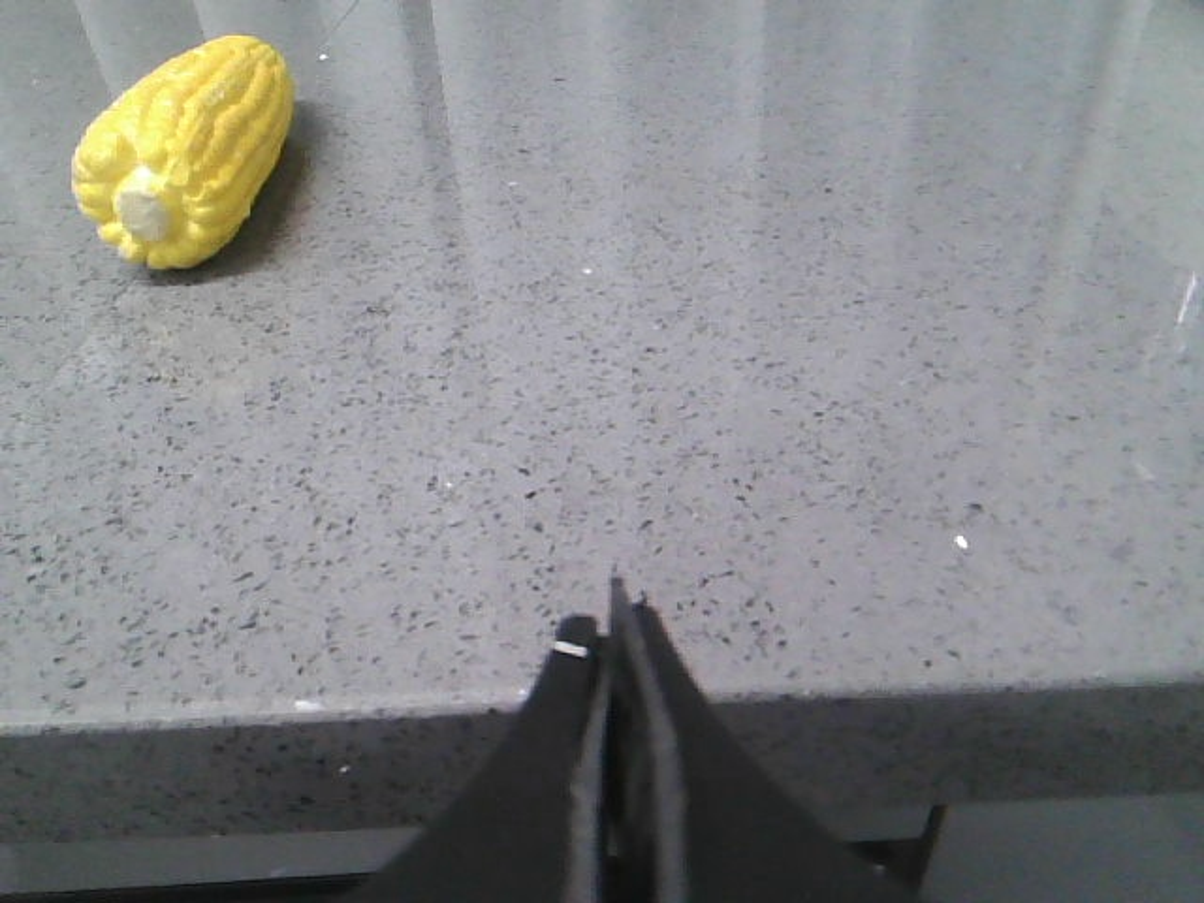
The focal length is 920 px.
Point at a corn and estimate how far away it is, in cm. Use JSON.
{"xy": [185, 151], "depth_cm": 28.3}
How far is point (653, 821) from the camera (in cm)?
7.1
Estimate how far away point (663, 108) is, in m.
0.420
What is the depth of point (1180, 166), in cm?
34.3
